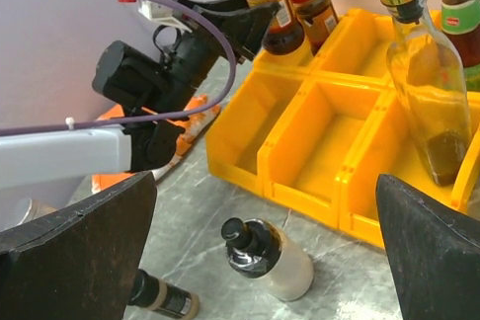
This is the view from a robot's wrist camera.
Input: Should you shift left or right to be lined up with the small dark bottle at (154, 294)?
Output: left
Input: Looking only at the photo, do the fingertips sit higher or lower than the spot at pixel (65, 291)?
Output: higher
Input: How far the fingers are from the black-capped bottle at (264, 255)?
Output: 0.263 m
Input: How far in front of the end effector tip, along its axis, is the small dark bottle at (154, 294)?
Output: 0.063 m
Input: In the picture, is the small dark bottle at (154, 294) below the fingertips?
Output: yes
